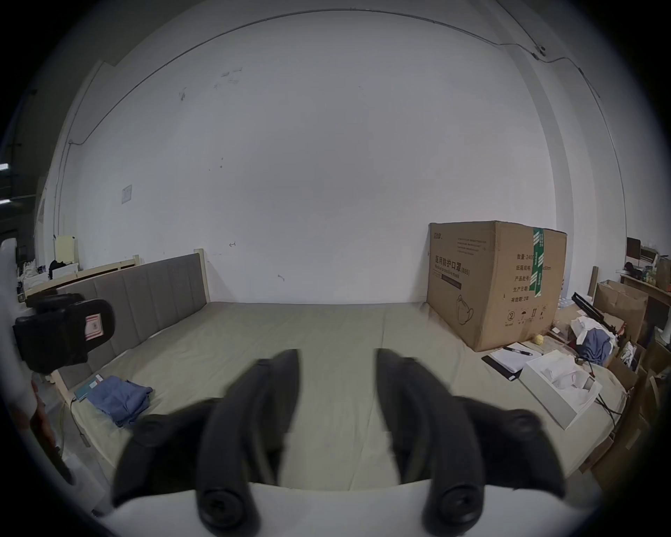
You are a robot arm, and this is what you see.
depth to point (386, 290) ... 1189 millimetres
direct distance point (428, 152)–point (170, 230) ... 1912 millimetres
which farther point (170, 230) or point (428, 152) ... Point (170, 230)
viewer distance to point (302, 309) ... 1108 millimetres
distance from camera to point (331, 216) ... 1126 millimetres
point (405, 131) depth (from camera) ... 1000 millimetres
